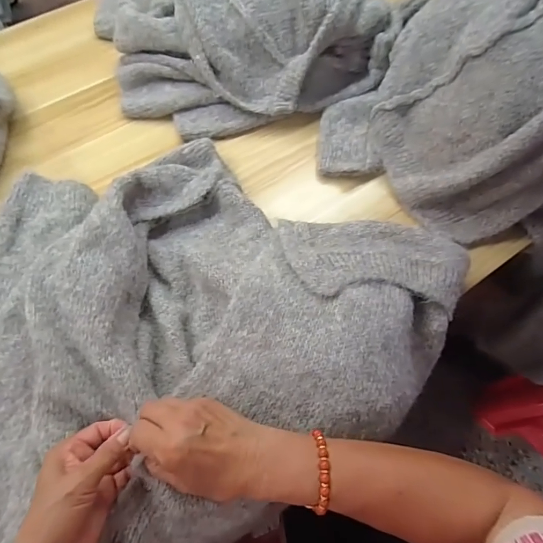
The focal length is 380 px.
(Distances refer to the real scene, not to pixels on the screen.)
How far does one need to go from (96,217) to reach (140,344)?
6.35 inches

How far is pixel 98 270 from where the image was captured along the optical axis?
0.426m

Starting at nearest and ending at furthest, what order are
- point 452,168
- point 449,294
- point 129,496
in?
point 129,496
point 449,294
point 452,168

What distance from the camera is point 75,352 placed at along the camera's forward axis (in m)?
0.407

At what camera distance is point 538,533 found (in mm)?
261

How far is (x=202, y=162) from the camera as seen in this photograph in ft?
1.871

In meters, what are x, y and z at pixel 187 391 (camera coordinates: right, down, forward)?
(-0.085, 0.121, 0.386)

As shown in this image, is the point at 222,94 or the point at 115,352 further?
the point at 222,94

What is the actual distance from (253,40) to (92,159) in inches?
12.74

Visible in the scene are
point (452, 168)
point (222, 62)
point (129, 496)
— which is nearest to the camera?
point (129, 496)

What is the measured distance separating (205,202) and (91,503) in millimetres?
373

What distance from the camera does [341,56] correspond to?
0.622 metres

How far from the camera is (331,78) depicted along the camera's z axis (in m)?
0.622

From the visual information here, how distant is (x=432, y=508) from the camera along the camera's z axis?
306 mm

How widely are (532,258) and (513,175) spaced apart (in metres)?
0.279

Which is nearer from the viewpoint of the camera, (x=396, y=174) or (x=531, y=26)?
(x=531, y=26)

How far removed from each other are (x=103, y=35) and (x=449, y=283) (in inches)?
31.37

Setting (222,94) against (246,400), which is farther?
(222,94)

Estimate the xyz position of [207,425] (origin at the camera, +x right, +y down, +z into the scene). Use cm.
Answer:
(-5.4, 12.9, 32.3)

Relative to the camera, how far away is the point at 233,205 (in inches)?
20.44

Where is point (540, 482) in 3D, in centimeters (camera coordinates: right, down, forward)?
(67.8, 53.3, 100.3)

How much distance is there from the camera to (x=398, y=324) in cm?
40.1

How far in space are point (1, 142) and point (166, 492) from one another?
602 millimetres
